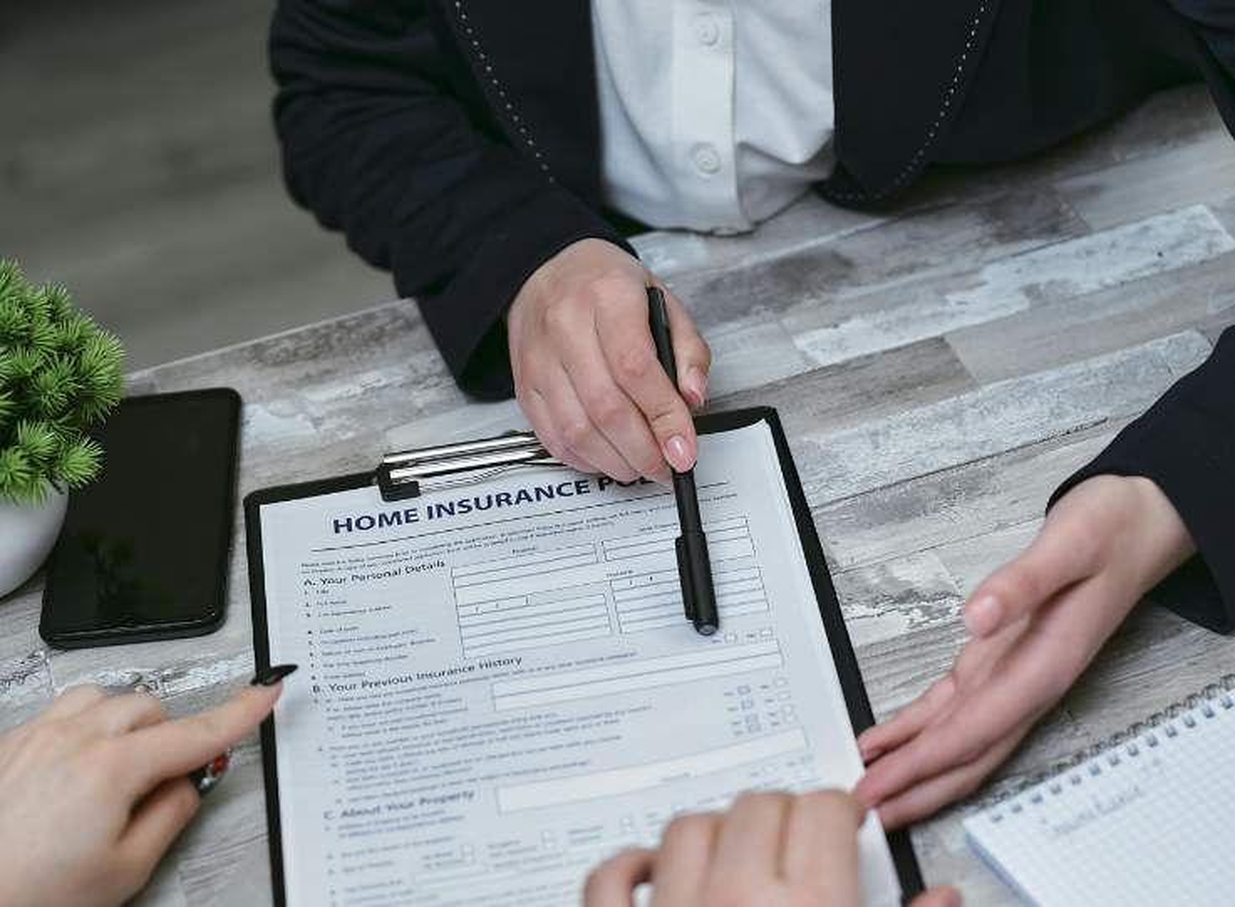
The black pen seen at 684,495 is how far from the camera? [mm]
700

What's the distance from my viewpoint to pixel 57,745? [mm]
623

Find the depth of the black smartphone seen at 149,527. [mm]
742

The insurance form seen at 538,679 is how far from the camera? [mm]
668

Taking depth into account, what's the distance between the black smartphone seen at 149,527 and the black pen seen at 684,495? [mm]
230

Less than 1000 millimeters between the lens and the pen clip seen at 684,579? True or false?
true

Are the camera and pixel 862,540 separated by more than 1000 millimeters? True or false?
false

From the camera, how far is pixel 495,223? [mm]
813

